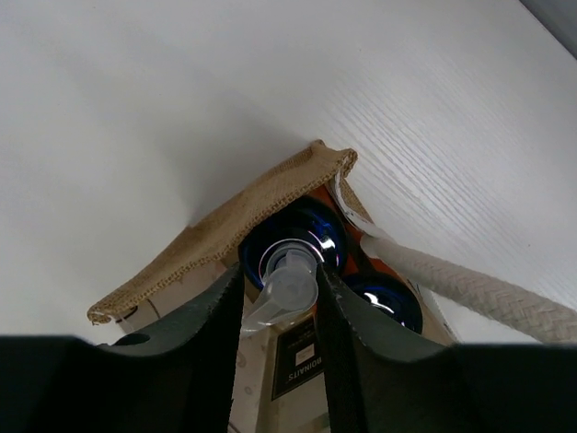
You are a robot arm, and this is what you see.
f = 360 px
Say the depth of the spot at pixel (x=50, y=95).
29.5 centimeters
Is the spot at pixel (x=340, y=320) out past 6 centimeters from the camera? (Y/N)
Y
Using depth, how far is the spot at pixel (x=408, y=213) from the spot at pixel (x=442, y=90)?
10.2 centimeters
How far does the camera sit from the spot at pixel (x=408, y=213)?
30.8 centimeters
